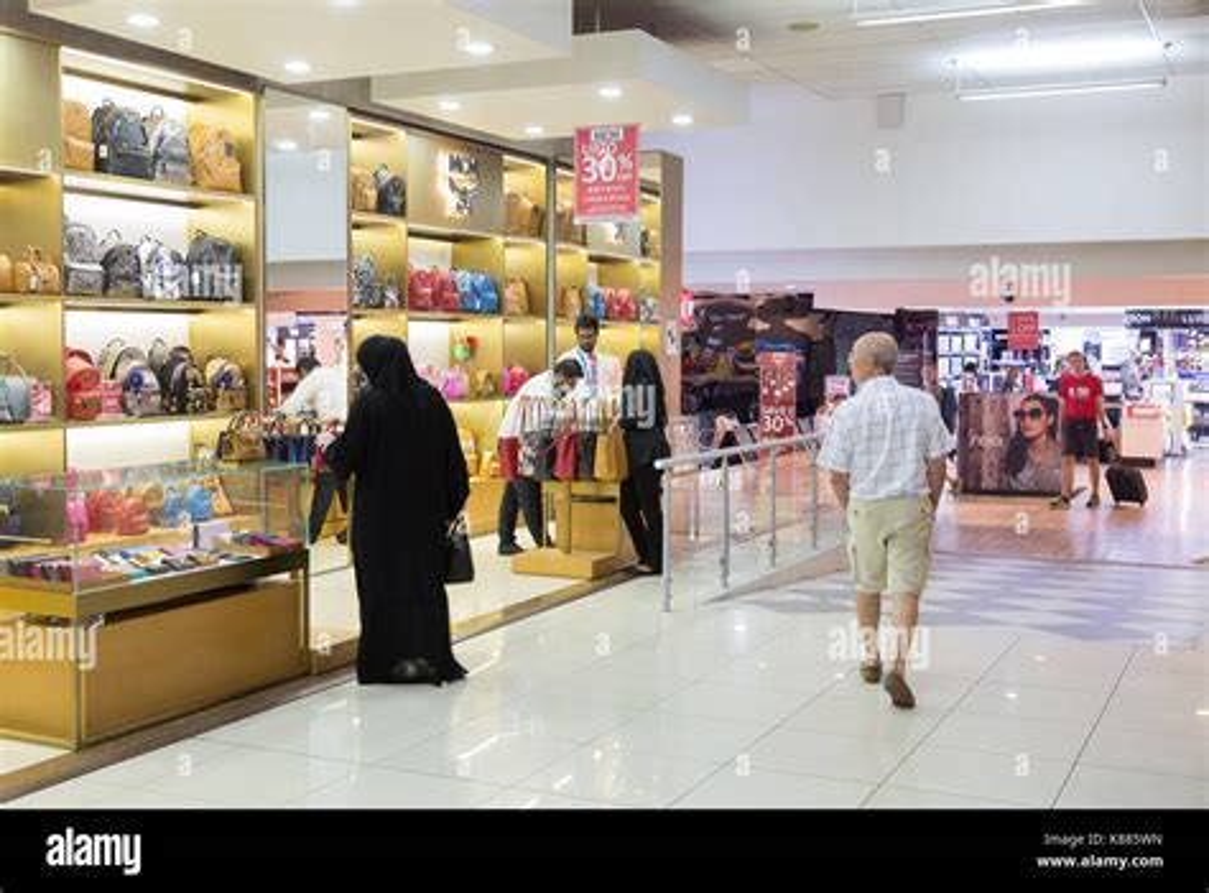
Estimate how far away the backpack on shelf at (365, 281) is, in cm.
893.8
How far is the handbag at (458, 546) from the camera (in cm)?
581.6
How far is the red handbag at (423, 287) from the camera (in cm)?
955.5
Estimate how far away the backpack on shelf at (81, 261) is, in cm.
673.4
